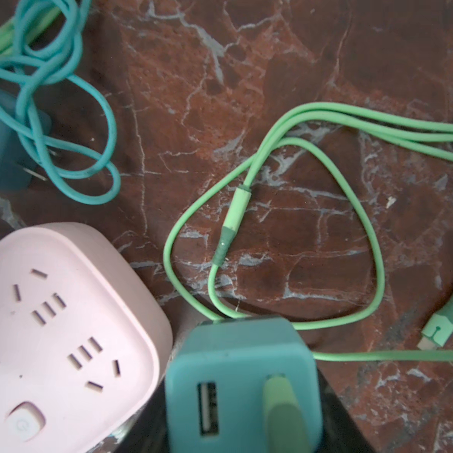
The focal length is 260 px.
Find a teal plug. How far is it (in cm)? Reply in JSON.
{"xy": [231, 344], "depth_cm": 7.2}
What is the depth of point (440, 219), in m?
0.144
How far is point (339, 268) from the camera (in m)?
0.146
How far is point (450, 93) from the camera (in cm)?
13.7
